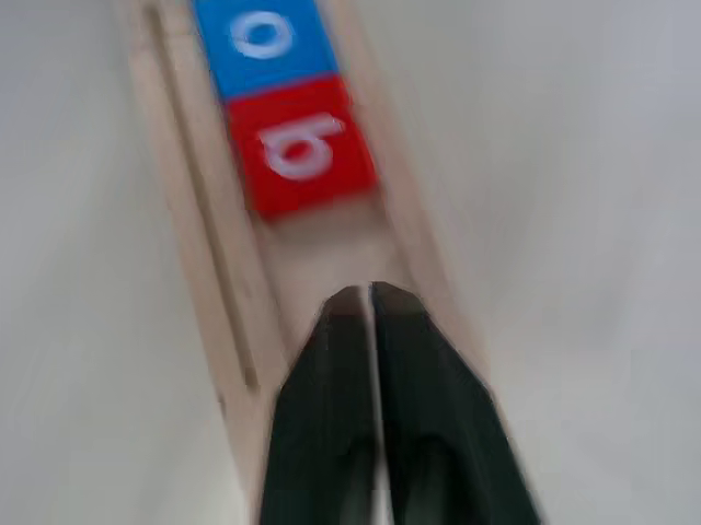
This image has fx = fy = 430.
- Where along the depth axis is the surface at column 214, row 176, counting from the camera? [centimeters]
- 11.8 cm
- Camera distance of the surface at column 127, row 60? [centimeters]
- 12.3 cm
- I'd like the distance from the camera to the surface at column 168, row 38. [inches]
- 4.9 in
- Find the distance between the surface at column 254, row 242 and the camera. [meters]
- 0.115 m
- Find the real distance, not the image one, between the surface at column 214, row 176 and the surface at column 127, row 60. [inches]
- 1.7 in
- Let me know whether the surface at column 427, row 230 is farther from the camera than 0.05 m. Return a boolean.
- true
